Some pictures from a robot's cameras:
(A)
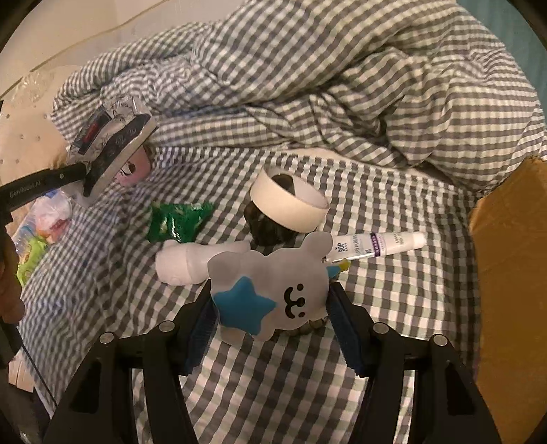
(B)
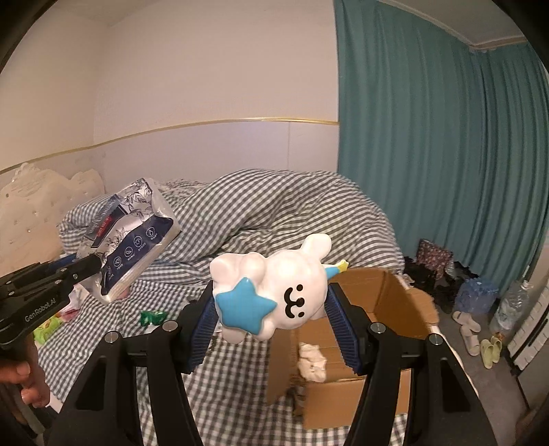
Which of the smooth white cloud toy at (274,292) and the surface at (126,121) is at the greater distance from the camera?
surface at (126,121)
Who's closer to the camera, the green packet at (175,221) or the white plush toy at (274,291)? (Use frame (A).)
white plush toy
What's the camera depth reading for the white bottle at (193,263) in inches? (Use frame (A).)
7.6
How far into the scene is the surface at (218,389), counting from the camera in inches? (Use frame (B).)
12.9
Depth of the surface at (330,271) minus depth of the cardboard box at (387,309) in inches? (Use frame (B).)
-12.2
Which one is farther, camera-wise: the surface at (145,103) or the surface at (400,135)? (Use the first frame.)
surface at (145,103)
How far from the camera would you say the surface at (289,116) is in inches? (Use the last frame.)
48.7
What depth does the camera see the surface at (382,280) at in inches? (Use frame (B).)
18.0
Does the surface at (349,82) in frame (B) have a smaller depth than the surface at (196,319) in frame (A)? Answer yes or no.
No
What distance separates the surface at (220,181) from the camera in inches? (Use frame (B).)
23.8
